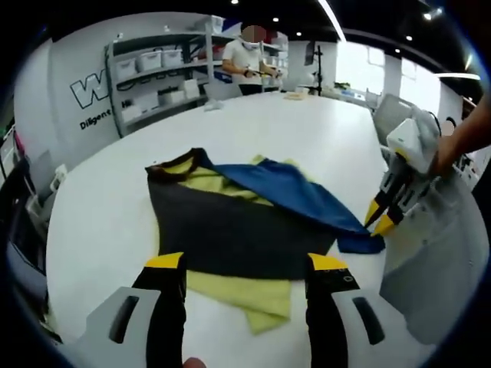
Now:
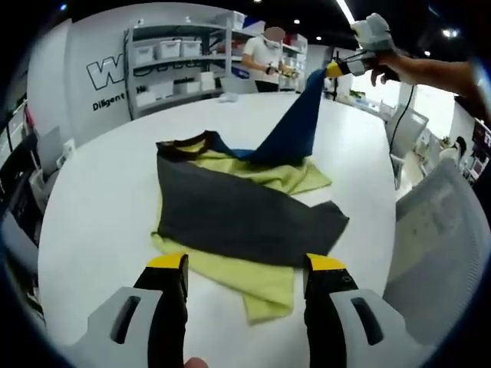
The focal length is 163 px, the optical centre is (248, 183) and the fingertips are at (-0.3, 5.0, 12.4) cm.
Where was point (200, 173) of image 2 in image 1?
[191, 195]
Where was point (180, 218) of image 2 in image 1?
[178, 242]
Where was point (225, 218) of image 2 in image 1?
[221, 239]
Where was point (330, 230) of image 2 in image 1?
[324, 237]
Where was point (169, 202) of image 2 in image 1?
[165, 227]
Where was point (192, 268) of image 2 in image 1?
[194, 289]
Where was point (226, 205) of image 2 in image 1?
[220, 225]
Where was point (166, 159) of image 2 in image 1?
[157, 183]
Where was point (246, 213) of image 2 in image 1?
[240, 231]
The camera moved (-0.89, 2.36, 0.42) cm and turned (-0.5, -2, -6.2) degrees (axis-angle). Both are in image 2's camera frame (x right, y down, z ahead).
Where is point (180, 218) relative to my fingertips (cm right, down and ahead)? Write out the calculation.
Same point in image 1: (178, 242)
Lens distortion: too large to triangulate
Depth ≈ 20.7 cm
Right of the camera ≈ -9.4 cm
Down from the camera ≈ 4.8 cm
From the fingertips = (right, down, depth) - fingertips = (-9.4, 4.8, 20.7) - (-0.3, 5.0, 12.4) = (-9.1, -0.2, 8.3) cm
Would the fingertips close on that exact spot? no
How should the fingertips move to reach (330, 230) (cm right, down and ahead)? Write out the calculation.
Same point in image 1: (324, 237)
Lens distortion: too large to triangulate
Depth ≈ 20.4 cm
Right of the camera ≈ 11.6 cm
Down from the camera ≈ 6.6 cm
From the fingertips = (right, down, depth) - fingertips = (11.6, 6.6, 20.4) - (-0.3, 5.0, 12.4) = (11.9, 1.6, 8.0) cm
Would the fingertips close on that exact spot? no
